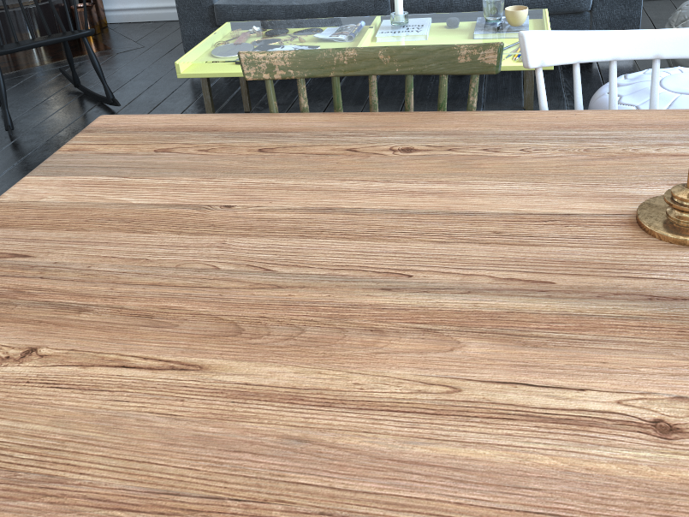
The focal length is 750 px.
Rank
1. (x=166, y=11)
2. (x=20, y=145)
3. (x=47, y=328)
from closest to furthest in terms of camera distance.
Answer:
(x=47, y=328) → (x=20, y=145) → (x=166, y=11)

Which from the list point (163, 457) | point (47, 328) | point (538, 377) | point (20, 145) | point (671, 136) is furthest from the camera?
point (20, 145)

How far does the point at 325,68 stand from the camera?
133cm

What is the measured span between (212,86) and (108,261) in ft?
9.86

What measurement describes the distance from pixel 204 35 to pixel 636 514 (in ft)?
12.5

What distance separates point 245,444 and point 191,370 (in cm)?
12

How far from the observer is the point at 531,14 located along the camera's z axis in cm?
1156

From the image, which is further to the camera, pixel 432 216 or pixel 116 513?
pixel 432 216

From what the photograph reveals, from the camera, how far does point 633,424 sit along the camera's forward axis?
0.65 m

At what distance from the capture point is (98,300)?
874 millimetres

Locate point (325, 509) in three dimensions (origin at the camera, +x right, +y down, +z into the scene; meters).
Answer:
(-0.01, 0.19, 0.60)

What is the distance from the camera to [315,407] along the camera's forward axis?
695 mm

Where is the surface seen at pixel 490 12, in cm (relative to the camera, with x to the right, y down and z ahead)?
(57, -96, 288)

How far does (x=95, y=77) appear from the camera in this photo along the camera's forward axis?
13.6 ft

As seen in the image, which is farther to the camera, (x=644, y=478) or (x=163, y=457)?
(x=163, y=457)

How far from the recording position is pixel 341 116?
1.29 m

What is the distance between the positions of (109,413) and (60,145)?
2832mm

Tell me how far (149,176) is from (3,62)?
159 inches

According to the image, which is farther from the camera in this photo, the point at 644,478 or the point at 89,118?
the point at 89,118

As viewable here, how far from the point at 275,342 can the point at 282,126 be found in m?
0.59

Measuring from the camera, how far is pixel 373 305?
0.82m

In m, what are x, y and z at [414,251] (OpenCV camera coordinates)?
(0.08, -0.01, 0.91)

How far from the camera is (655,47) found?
1263 mm
